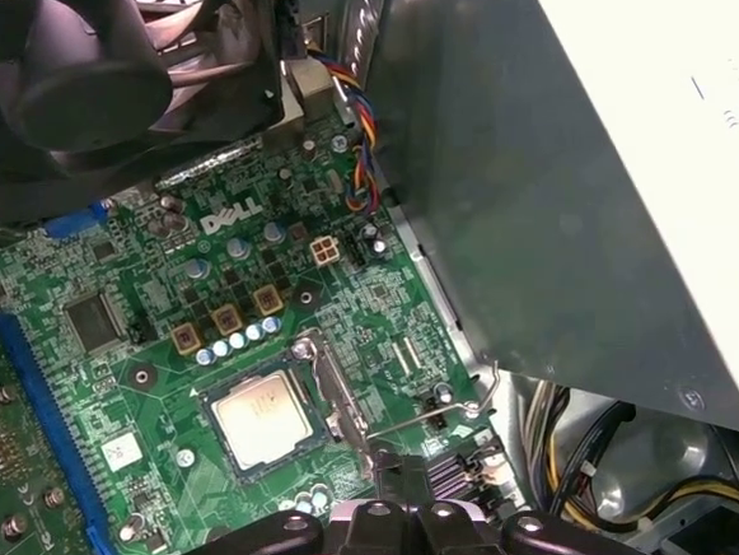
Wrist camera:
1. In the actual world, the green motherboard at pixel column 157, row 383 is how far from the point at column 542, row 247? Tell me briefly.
Roughly 164 mm in a straight line.
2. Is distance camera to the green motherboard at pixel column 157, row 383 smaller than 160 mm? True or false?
false
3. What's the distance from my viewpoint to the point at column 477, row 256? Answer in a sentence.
Its depth is about 176 mm.
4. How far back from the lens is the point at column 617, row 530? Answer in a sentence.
I'd estimate 210 mm.
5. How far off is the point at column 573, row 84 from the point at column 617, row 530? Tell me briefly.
Estimated: 198 mm.
